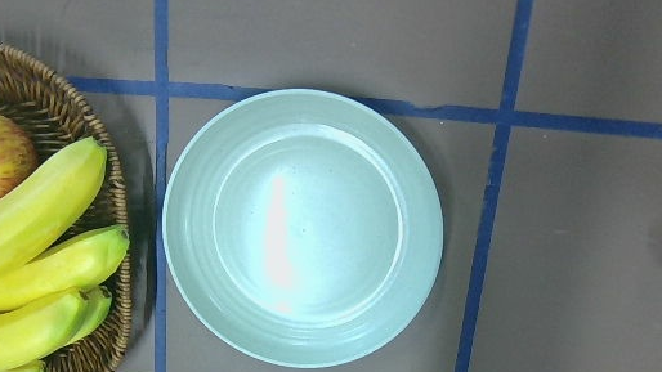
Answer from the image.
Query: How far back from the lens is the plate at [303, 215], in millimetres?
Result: That's 431 millimetres.
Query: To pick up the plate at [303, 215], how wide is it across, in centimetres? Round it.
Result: It measures about 20 centimetres.
